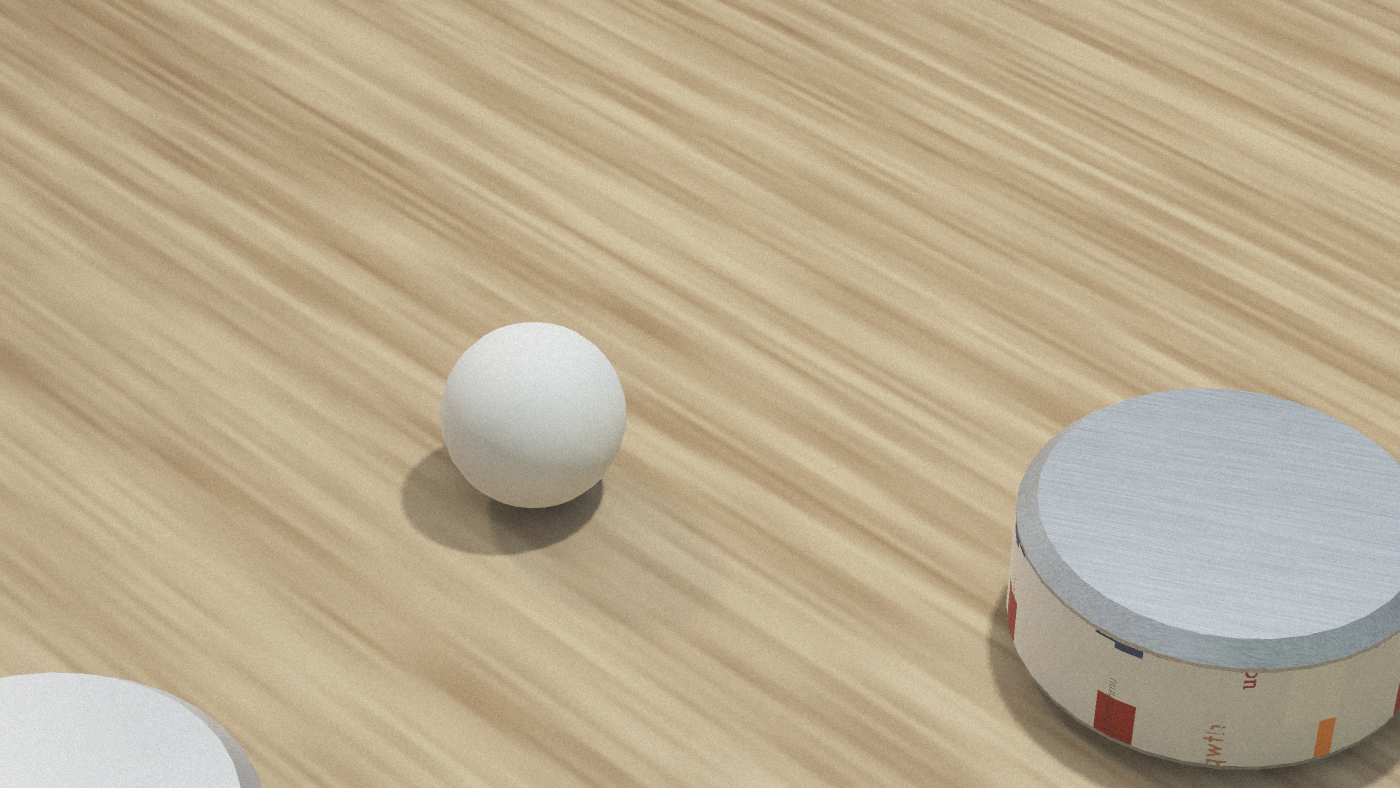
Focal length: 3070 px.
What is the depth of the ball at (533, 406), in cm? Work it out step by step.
Real span ≈ 3.9 cm
Edges: (533, 322), (533, 507)
Span in pixels = 507 − 322 = 185 px
Depth = focal length × real span ÷ span in pixels = 3070 × 3.9 ÷ 185 = 64.7 cm
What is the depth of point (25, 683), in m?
0.57
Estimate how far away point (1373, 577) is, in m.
0.60
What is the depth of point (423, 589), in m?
0.64
